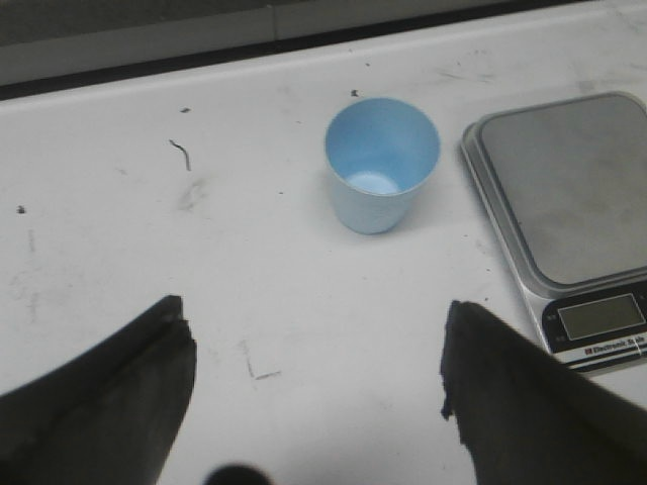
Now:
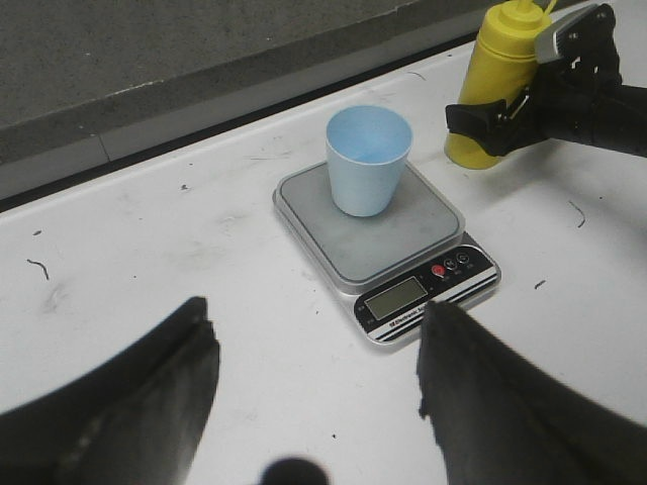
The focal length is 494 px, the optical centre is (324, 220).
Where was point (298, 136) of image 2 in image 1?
[507, 56]
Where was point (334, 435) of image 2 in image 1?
hidden
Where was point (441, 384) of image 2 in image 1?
on the gripper
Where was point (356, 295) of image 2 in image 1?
[548, 299]
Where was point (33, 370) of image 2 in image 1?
[162, 271]
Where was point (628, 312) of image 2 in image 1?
out of view
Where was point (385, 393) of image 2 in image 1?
hidden
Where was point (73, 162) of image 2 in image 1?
[237, 33]
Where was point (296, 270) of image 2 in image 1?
[470, 236]
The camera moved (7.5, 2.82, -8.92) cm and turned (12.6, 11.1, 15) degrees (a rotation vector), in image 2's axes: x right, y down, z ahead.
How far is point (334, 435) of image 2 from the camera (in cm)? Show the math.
In image 1: hidden, so can't triangulate
Estimated depth ≈ 38.3 cm
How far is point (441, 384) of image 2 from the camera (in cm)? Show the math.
In image 1: it moves with the camera, so can't triangulate
Estimated depth ≈ 10.5 cm
